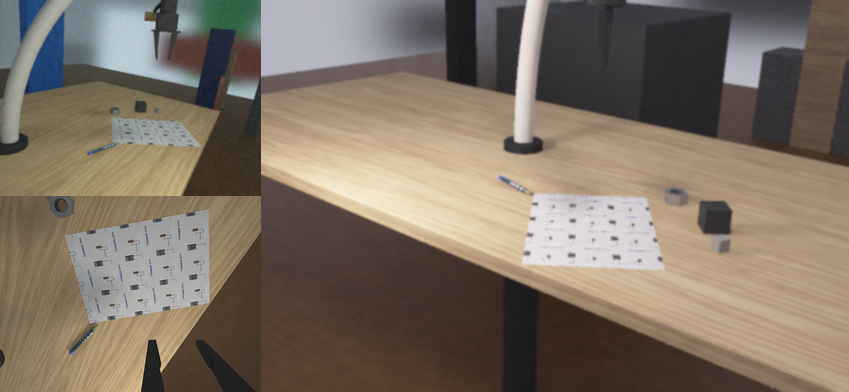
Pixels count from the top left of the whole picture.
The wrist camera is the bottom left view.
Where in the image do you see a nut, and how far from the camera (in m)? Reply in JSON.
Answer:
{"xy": [56, 209], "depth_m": 0.333}

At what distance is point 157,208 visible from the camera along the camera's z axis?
1.172 feet

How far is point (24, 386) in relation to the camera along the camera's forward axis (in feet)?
1.66

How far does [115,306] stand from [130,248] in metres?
0.14

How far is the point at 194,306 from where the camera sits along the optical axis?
1.442 ft

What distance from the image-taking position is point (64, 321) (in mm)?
438

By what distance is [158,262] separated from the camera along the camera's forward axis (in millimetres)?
396

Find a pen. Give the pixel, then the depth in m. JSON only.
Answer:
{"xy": [82, 339], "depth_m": 0.448}

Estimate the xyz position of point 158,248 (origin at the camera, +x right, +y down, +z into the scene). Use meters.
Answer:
(0.061, -0.098, 0.385)

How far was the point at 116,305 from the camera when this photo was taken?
42.9cm

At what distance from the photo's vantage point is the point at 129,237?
375 millimetres

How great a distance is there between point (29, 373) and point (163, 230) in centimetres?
50.2

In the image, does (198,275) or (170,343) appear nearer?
(198,275)

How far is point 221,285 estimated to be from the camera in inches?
16.66

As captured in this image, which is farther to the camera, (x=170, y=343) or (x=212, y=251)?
(x=170, y=343)

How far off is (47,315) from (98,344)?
0.466ft

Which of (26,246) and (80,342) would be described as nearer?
(26,246)

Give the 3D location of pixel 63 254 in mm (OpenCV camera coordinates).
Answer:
(-142, -84, 381)

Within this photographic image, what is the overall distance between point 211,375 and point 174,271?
4.314ft
